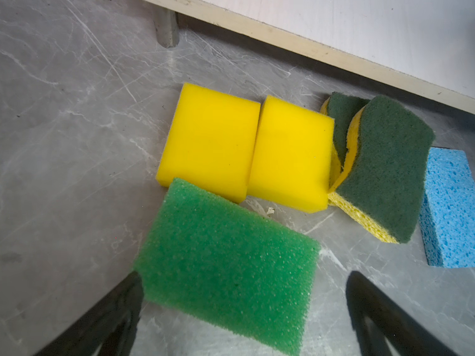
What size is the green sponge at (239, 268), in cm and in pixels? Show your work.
Actual span: about 11.2 cm
Edge pixels: (149, 233), (309, 296)
Span in the image = sqrt((309 - 149)^2 + (296 - 233)^2) = 172 px
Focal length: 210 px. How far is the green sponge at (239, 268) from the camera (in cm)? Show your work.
Distance = focal length * actual span / span in the image = 210 * 11.2 / 172 = 13.7 cm
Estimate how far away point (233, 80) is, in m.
0.229
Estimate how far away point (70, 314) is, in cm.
14.4
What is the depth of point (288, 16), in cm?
18.1
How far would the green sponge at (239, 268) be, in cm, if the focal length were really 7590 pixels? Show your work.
Distance = focal length * actual span / span in the image = 7590 * 11.2 / 172 = 494.2 cm
